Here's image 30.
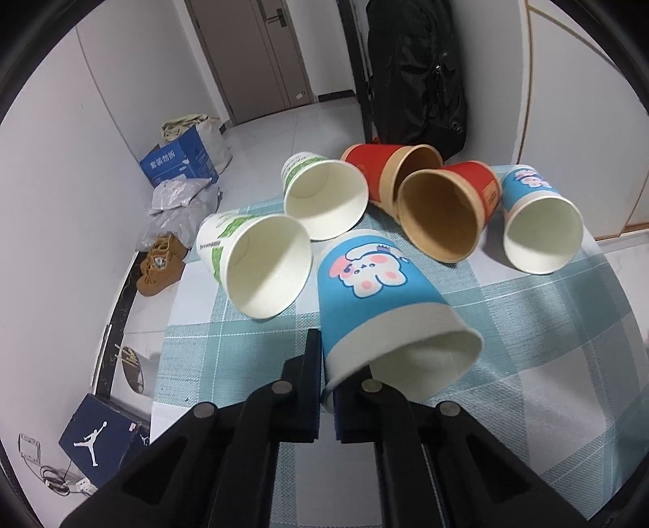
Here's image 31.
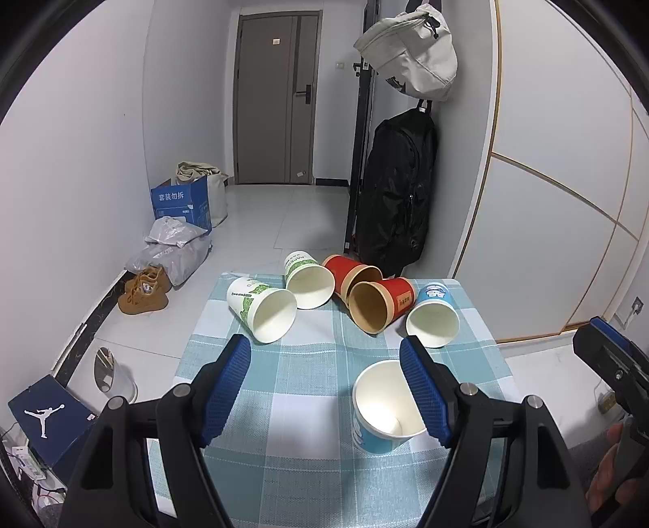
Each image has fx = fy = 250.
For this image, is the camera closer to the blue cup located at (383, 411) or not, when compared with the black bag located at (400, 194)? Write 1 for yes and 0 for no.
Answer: 1
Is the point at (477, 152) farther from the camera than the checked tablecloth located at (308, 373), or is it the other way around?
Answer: point at (477, 152)
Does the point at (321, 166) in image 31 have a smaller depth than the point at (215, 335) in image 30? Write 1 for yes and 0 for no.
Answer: 0
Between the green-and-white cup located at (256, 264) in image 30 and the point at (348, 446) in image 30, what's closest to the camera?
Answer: point at (348, 446) in image 30
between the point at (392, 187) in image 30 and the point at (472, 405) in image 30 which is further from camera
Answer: point at (392, 187) in image 30
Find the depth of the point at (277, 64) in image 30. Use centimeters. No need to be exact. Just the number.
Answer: 163
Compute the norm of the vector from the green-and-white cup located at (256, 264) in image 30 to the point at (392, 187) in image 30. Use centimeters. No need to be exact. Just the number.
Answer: 11
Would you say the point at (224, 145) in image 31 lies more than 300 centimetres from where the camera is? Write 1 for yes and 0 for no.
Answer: 0
